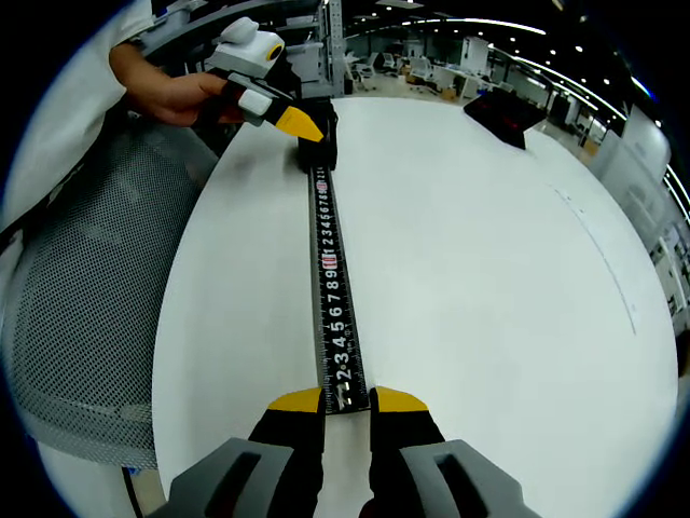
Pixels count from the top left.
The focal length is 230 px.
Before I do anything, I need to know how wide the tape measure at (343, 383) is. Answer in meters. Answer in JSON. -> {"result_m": 0.026}
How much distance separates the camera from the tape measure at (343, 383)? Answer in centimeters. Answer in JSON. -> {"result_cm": 11.2}
